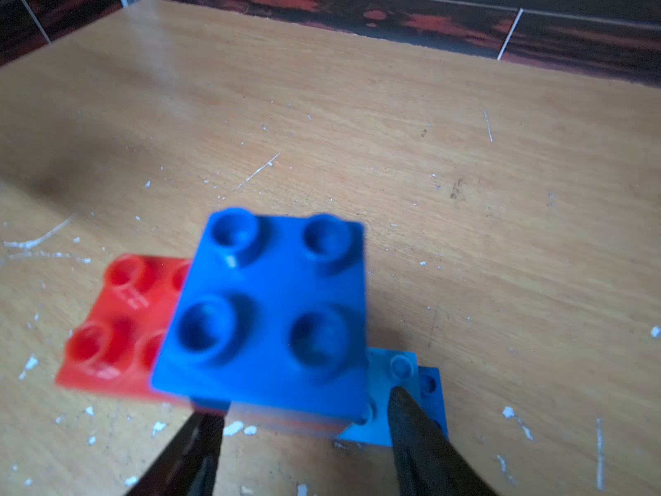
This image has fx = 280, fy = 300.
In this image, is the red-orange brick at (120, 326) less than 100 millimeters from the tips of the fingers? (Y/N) Y
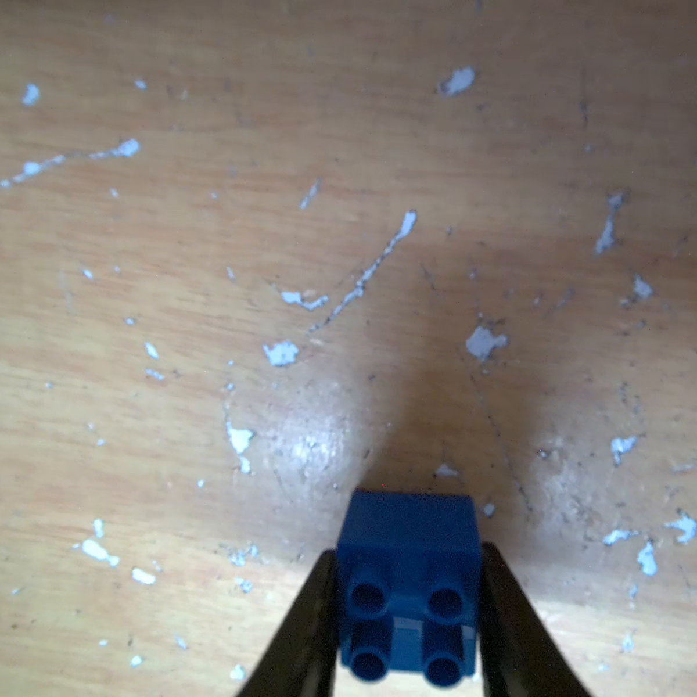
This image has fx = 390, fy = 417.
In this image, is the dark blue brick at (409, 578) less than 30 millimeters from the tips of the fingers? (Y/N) Y
